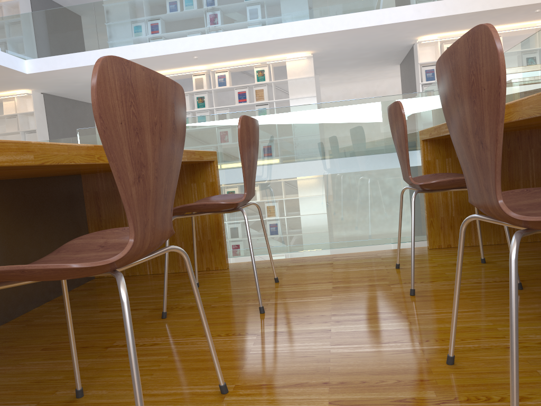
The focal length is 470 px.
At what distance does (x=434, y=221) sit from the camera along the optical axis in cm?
238

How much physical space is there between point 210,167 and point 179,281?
1.90 feet

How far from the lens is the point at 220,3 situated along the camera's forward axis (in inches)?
280

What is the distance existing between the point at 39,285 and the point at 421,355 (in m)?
1.64

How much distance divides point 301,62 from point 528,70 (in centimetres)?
560

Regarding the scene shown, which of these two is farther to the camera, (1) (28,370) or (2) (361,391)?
(1) (28,370)

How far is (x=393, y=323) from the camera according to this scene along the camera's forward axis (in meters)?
1.42

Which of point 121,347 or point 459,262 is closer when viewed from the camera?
point 459,262

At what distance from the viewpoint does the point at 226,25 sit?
7138mm

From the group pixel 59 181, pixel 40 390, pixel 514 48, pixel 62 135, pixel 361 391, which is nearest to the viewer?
pixel 361 391

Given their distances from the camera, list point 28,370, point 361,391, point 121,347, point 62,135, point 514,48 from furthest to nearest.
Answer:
1. point 62,135
2. point 514,48
3. point 121,347
4. point 28,370
5. point 361,391

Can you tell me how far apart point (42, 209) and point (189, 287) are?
751 mm

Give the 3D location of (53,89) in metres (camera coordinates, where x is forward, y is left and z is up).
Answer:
(8.98, 4.17, 2.17)

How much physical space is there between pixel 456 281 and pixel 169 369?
0.76m

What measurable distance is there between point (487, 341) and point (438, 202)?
124cm

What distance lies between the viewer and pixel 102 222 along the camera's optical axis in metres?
2.46

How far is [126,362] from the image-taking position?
1320mm

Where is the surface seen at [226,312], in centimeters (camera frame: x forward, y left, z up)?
(168, 16, -39)

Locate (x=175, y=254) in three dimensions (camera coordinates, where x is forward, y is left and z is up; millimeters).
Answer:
(2424, 493, -264)

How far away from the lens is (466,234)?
7.76ft

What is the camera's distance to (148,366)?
1275 millimetres

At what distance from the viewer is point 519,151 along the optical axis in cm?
229

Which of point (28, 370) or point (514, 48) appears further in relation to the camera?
point (514, 48)
